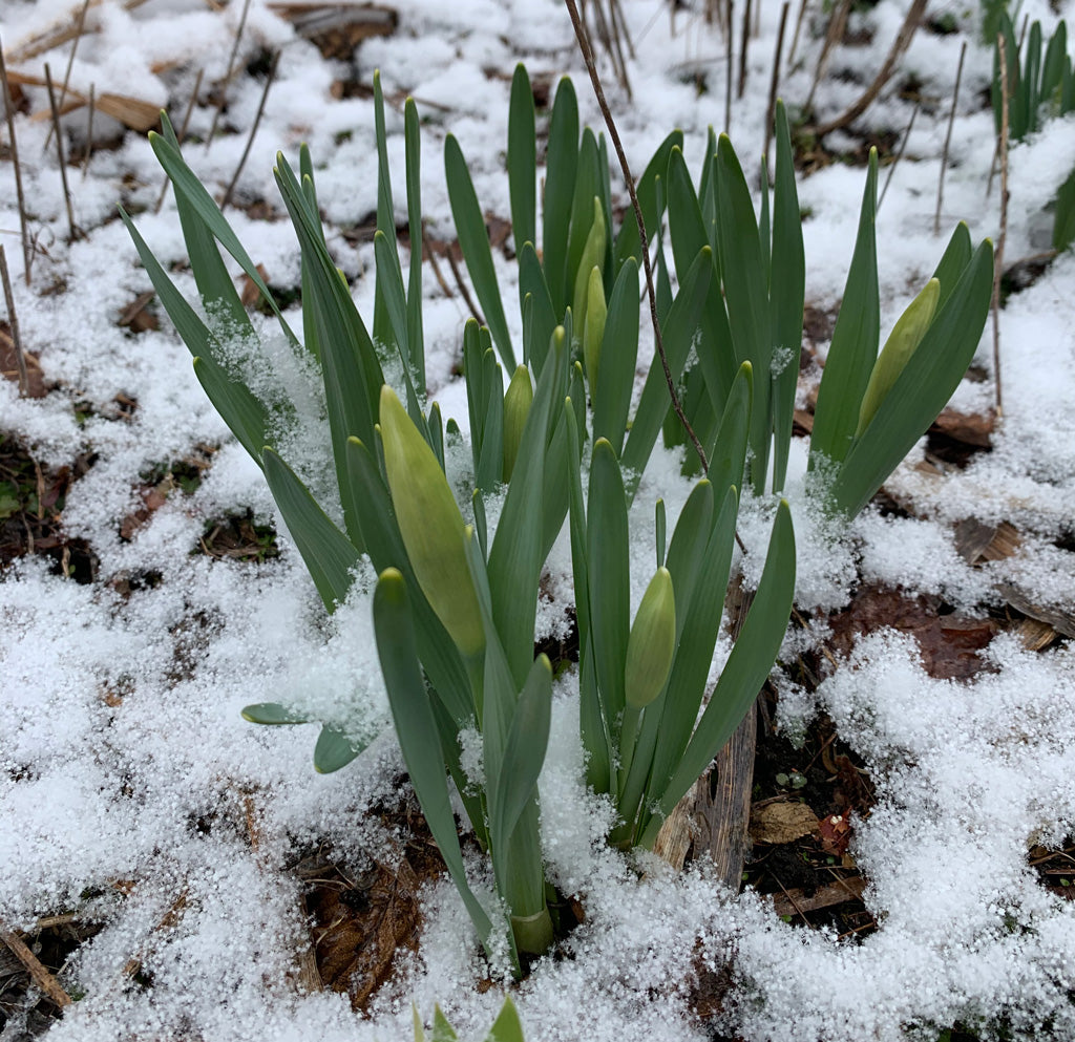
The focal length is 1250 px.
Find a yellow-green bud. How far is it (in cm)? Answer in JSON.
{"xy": [430, 526], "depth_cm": 28.9}
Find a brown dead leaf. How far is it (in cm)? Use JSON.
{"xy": [920, 624], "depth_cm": 45.7}
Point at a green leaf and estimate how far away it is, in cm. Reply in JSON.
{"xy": [418, 732], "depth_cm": 29.8}
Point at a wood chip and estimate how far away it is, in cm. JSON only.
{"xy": [819, 897], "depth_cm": 38.7}
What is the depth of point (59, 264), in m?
0.608
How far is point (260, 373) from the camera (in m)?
0.403
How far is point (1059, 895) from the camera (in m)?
0.381
